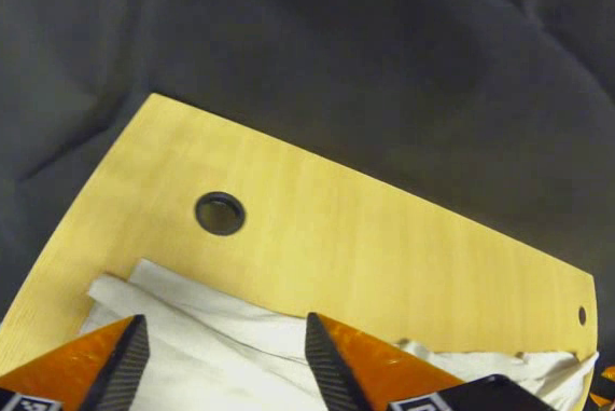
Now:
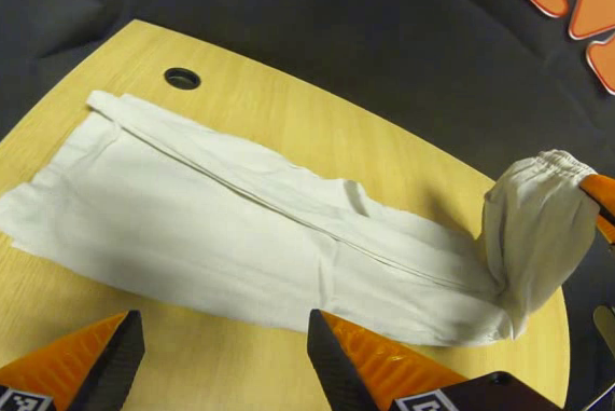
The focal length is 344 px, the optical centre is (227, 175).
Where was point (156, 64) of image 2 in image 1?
[186, 184]
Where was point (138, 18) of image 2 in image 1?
[157, 93]
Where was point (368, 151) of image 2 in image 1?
[454, 286]
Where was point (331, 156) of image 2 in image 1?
[411, 313]
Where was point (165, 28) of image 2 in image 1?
[194, 108]
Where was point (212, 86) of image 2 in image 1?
[261, 221]
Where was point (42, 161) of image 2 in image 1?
hidden
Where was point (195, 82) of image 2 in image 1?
[238, 216]
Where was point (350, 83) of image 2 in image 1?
[445, 191]
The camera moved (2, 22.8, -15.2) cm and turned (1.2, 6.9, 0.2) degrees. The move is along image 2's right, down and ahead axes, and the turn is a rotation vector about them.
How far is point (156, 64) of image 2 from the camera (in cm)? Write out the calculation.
In image 1: (186, 184)
Lens distortion: too large to triangulate
Depth ≈ 52.2 cm
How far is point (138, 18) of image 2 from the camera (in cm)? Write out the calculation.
In image 1: (157, 93)
Lens distortion: too large to triangulate
Depth ≈ 56.9 cm
